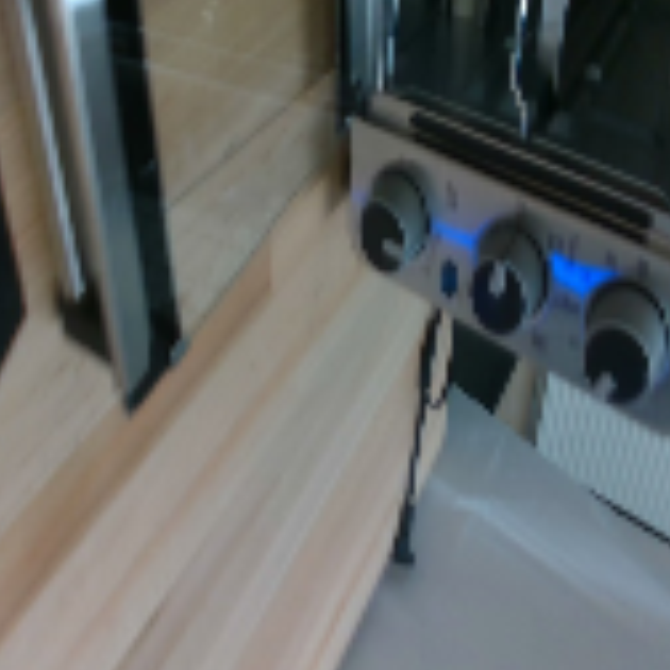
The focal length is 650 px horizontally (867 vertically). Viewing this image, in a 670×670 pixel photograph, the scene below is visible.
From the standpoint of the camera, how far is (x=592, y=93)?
0.364 m

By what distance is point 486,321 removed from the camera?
0.337 m

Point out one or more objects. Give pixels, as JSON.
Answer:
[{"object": "thin black cable", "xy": [417, 433]}]

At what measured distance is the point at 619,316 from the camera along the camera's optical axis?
0.302 meters

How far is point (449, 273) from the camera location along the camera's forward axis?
0.365 meters

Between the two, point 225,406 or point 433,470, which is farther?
point 433,470

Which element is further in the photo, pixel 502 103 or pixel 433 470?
pixel 433 470

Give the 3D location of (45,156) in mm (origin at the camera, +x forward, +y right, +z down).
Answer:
(206, -90, -42)

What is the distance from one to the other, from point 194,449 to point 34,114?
0.171 meters

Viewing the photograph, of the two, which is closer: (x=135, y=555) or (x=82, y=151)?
(x=82, y=151)

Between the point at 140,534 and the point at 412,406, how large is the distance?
15.66 inches

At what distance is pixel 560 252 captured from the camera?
0.324m

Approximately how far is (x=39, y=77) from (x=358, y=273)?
0.997 feet

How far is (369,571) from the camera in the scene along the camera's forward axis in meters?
0.684

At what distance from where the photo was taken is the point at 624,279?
1.022 feet

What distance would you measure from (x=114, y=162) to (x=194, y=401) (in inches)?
5.82

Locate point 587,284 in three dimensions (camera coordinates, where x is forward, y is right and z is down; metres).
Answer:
(0.322, 0.123, -0.018)

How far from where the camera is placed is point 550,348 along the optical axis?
1.135 ft
